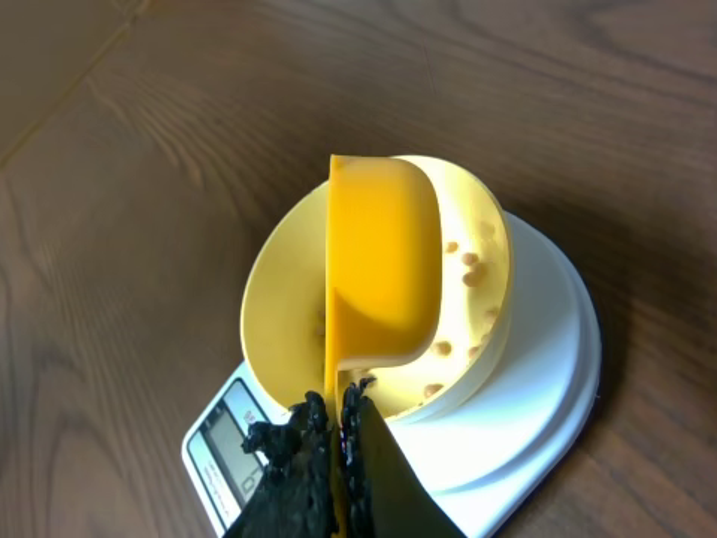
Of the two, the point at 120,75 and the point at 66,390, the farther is the point at 120,75.
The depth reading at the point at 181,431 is 0.31 m.
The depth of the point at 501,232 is 0.18 m.
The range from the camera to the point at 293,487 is 0.07 m.
